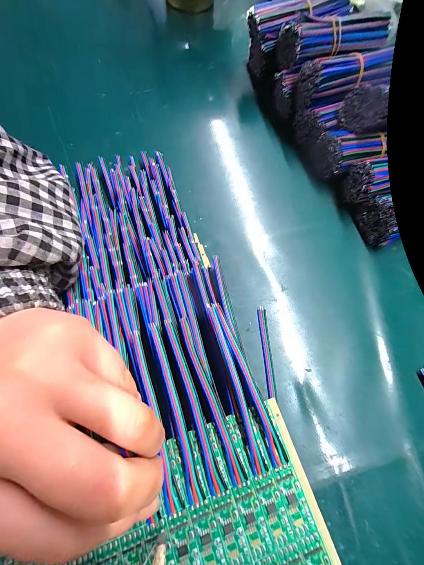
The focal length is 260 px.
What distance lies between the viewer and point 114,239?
0.206 m

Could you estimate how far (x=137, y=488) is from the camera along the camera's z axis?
0.092 metres

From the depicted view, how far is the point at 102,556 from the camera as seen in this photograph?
125mm

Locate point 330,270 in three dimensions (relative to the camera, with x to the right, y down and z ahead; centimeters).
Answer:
(10.5, -1.0, 22.9)

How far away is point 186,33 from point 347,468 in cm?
55.1

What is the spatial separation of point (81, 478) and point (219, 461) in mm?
83

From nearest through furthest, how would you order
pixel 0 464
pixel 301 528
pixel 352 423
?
pixel 0 464, pixel 301 528, pixel 352 423

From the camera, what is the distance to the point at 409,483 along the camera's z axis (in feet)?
0.586

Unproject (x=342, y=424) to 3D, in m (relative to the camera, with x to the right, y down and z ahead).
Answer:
(0.096, 0.104, 0.189)

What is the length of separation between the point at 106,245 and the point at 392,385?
0.247 m

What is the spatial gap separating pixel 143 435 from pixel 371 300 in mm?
206

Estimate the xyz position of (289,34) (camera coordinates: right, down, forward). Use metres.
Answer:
(0.073, -0.235, 0.244)

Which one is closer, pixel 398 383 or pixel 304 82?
pixel 398 383

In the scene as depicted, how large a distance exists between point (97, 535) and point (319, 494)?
14.8 cm

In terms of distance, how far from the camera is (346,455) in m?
0.182

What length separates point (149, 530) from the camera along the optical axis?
0.427 ft

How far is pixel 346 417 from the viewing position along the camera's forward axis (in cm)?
19.1

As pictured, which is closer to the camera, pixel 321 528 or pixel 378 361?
pixel 321 528

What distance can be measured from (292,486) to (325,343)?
0.104 metres

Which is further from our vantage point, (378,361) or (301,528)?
(378,361)

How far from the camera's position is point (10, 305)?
12.2 cm

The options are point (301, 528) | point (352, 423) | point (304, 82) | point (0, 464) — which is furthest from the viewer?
point (304, 82)

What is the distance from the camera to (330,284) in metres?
0.223
